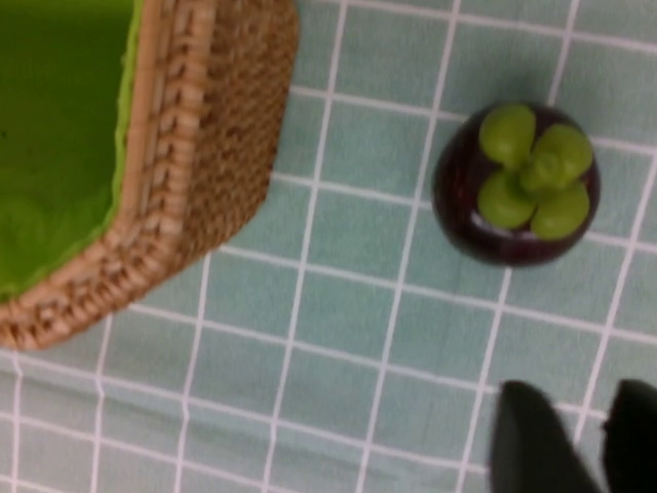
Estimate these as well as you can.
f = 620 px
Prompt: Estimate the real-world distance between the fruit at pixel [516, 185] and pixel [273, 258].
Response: 0.121m

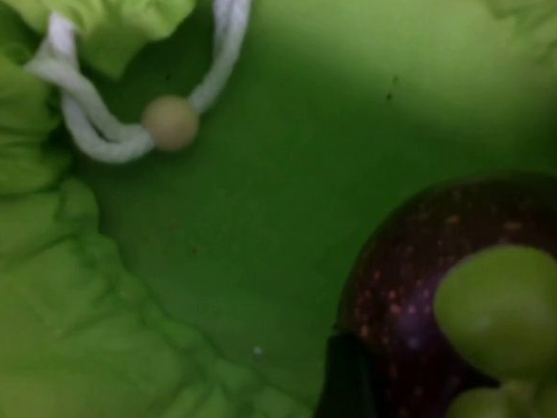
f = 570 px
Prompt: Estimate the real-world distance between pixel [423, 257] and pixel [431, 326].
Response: 0.012m

